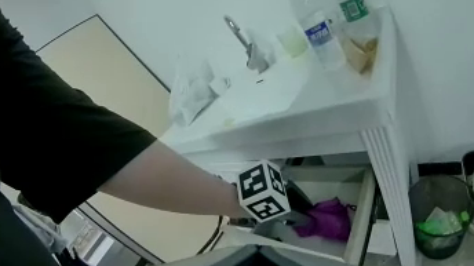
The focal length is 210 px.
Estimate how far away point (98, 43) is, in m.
1.164
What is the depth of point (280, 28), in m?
0.742
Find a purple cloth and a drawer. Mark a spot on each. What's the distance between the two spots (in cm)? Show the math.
Purple cloth: pixel (331, 221), depth ≈ 42.9 cm
Drawer: pixel (353, 183), depth ≈ 49.9 cm
Difference across the image ≈ 10.3 cm
Depth difference = 49.9 - 42.9 = 7.0 cm
Total distance = √(difference across the image² + depth difference²) = √(10.3² + 7.0²) = 12.5 cm
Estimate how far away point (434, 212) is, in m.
0.724
